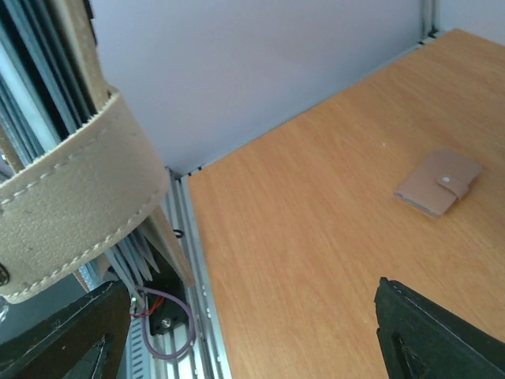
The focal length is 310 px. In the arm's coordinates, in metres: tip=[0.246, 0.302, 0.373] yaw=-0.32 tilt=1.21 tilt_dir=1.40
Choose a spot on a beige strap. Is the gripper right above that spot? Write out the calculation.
Beige strap: at (75, 209)
Where the gripper would land: below the picture
Error right in the picture ~ -0.016 m
Error up in the picture ~ -0.002 m
Picture right, in the arm's axes = (cos(yaw), sin(yaw)) = (cos(-0.32), sin(-0.32)) = (0.949, -0.315)
Picture up, in the arm's axes = (-sin(yaw), cos(yaw)) = (0.315, 0.949)
Move = error right * picture right + error up * picture up = -0.016 * (0.949, -0.315) + (-0.002) * (0.315, 0.949) = (-0.016, 0.003) m
New position = tip + move = (0.246, 0.302) + (-0.016, 0.003) = (0.230, 0.305) m
Length of the move = sqrt((-0.016)**2 + 0.003**2) = 0.016 m
Lined up (within 0.02 m)? 0.016 < 0.02, so yes
